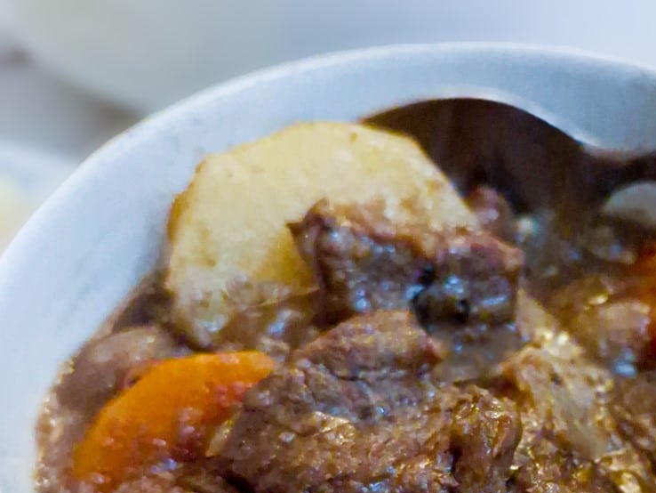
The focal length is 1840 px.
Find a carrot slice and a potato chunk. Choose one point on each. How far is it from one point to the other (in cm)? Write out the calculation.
Carrot slice: at (164, 416), depth: about 27.6 cm
Potato chunk: at (277, 195), depth: about 29.6 cm
Gap across the image: about 3.7 cm
Depth gap = 29.6 - 27.6 = 2.0 cm
Total distance = sqrt(gap across the image^2 + depth gap^2) = sqrt(3.7^2 + 2.0^2) = 4.2 cm
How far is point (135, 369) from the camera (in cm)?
28.4
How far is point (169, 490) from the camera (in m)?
0.266
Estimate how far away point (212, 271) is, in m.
0.292
